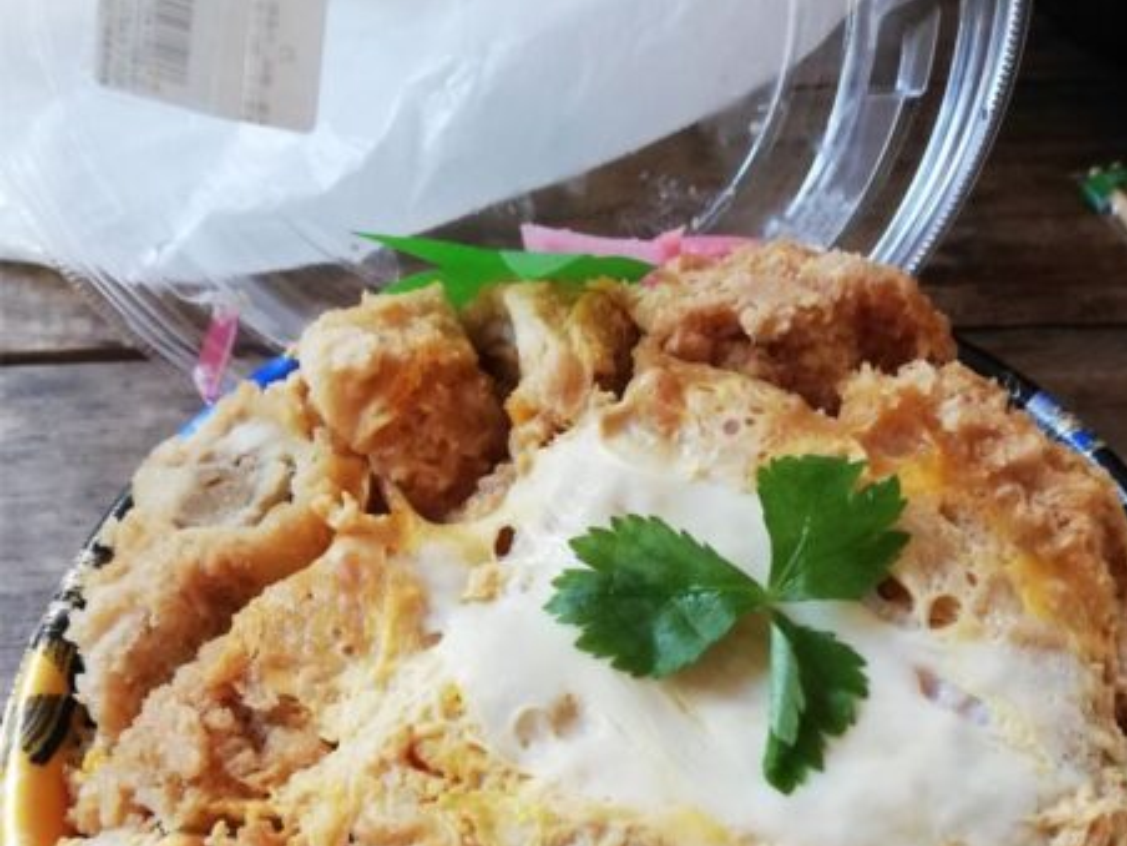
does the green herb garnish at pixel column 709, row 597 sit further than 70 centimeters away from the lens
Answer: No
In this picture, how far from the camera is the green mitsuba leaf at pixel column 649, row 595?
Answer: 31.8 centimeters
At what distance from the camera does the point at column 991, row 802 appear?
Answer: 31.0 centimeters
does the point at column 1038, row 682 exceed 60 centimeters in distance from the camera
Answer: No
